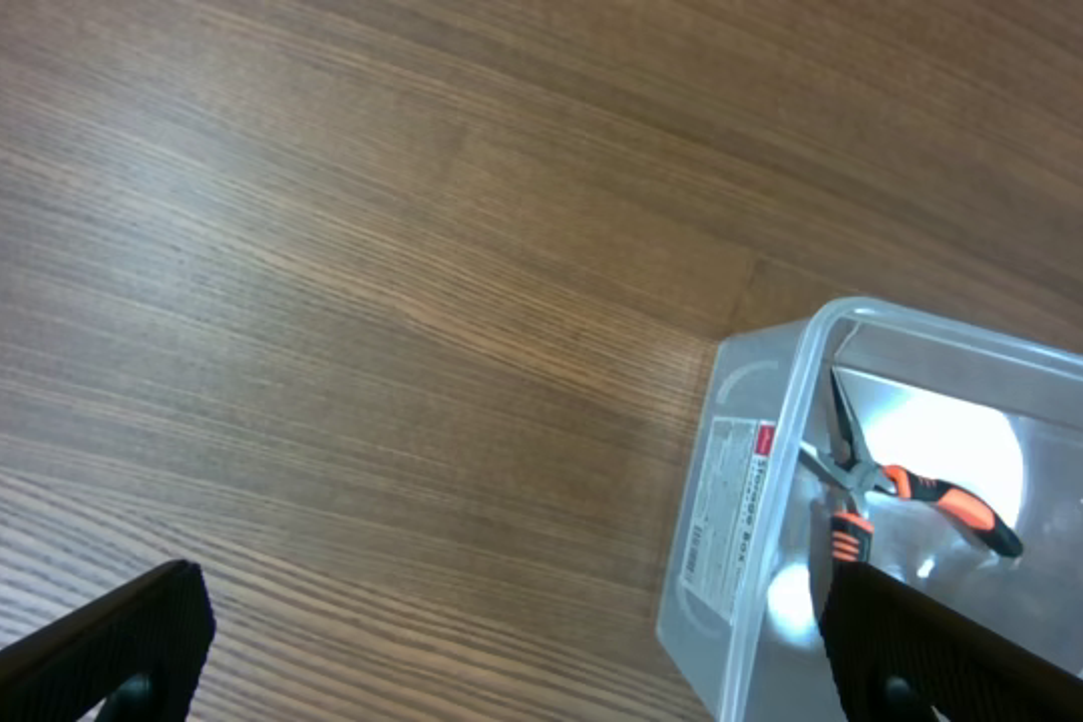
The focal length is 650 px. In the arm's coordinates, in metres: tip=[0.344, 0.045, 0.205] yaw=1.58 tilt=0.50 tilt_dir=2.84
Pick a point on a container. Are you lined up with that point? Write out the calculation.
Container: at (1009, 418)
Going straight down, the gripper lands at: (442, 442)
Gap right in the image ≈ 0.320 m
Gap up in the image ≈ 0.012 m
Image right, in the arm's axes = (cos(yaw), sin(yaw)) = (cos(1.58), sin(1.58)) = (-0.009, 1.000)
Image up, in the arm's axes = (-sin(yaw), cos(yaw)) = (-1.000, -0.009)
Move = gap right × image right + gap up × image up = 0.320 × (-0.009, 1.000) + 0.012 × (-1.000, -0.009) = (-0.015, 0.320) m
Goal = tip + move = (0.344, 0.045) + (-0.015, 0.320) = (0.329, 0.365) m
Length of the move = √((-0.015)² + 0.320²) = 0.320 m
Lined up (within 0.02 m)? 0.320 ≥ 0.02, so no
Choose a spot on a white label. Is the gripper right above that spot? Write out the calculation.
White label: at (737, 450)
Going straight down, the gripper lands at: (442, 442)
Gap right in the image ≈ 0.122 m
Gap up in the image ≈ 0.002 m
Image right, in the arm's axes = (cos(yaw), sin(yaw)) = (cos(1.58), sin(1.58)) = (-0.009, 1.000)
Image up, in the arm's axes = (-sin(yaw), cos(yaw)) = (-1.000, -0.009)
Move = gap right × image right + gap up × image up = 0.122 × (-0.009, 1.000) + 0.002 × (-1.000, -0.009) = (-0.003, 0.122) m
Goal = tip + move = (0.344, 0.045) + (-0.003, 0.122) = (0.341, 0.167) m
Length of the move = √((-0.003)² + 0.122²) = 0.122 m
Lined up (within 0.02 m)? 0.122 ≥ 0.02, so no
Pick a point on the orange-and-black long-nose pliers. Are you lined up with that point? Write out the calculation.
Orange-and-black long-nose pliers: at (849, 468)
Going straight down, the gripper lands at: (442, 442)
Gap right in the image ≈ 0.210 m
Gap up in the image ≈ -0.014 m
Image right, in the arm's axes = (cos(yaw), sin(yaw)) = (cos(1.58), sin(1.58)) = (-0.009, 1.000)
Image up, in the arm's axes = (-sin(yaw), cos(yaw)) = (-1.000, -0.009)
Move = gap right × image right + gap up × image up = 0.210 × (-0.009, 1.000) + (-0.014) × (-1.000, -0.009) = (0.012, 0.210) m
Goal = tip + move = (0.344, 0.045) + (0.012, 0.210) = (0.356, 0.255) m
Length of the move = √(0.012² + 0.210²) = 0.210 m
Lined up (within 0.02 m)? 0.210 ≥ 0.02, so no
